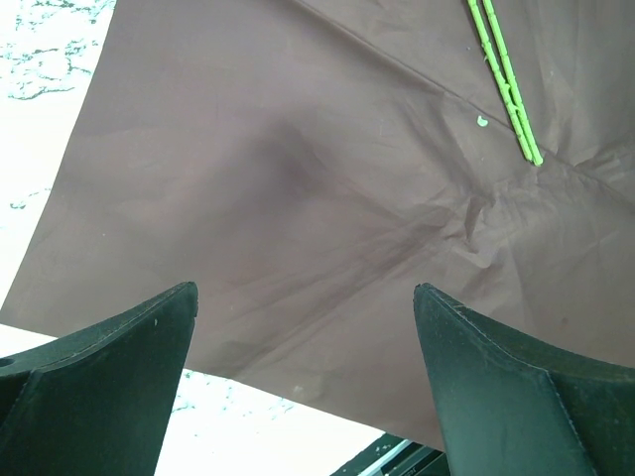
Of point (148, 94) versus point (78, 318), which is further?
point (78, 318)

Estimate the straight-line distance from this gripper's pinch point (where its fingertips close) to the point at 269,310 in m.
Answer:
0.166

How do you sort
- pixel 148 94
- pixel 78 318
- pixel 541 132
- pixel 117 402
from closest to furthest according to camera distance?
1. pixel 117 402
2. pixel 148 94
3. pixel 78 318
4. pixel 541 132

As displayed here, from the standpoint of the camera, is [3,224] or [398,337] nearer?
[3,224]

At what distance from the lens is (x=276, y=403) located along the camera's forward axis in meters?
0.327

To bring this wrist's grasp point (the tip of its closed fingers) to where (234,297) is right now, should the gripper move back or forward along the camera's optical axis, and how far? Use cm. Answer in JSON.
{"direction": "forward", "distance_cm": 15.0}

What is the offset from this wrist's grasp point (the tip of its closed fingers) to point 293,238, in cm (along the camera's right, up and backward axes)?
(-1.4, 2.2, -14.9)

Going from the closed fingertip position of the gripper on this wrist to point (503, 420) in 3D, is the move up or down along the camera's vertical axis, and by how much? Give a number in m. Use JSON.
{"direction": "down", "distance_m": 0.018}

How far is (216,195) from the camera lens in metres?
0.280

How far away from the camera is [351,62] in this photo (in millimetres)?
277

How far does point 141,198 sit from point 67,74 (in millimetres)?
89

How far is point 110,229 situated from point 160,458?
0.640 ft

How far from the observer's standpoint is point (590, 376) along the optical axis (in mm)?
61

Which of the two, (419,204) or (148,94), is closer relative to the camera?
(148,94)

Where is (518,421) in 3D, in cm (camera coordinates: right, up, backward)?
(3.8, -3.4, -7.3)

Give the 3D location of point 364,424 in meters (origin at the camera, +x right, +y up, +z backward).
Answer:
(0.040, -0.164, -0.348)

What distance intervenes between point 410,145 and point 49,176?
25.7 cm

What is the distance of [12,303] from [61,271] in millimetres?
41

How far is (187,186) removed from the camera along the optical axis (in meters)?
0.274

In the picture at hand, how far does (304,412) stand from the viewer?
1.095 feet

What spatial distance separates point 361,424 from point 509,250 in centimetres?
20.2

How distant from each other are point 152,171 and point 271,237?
0.313 feet

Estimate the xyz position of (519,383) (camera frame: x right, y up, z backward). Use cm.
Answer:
(3.7, -2.6, -7.2)

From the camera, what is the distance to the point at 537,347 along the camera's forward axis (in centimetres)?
8.6

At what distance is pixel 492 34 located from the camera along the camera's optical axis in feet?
0.959

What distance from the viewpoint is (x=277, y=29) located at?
263mm

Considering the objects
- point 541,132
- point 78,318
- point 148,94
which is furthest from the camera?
point 541,132
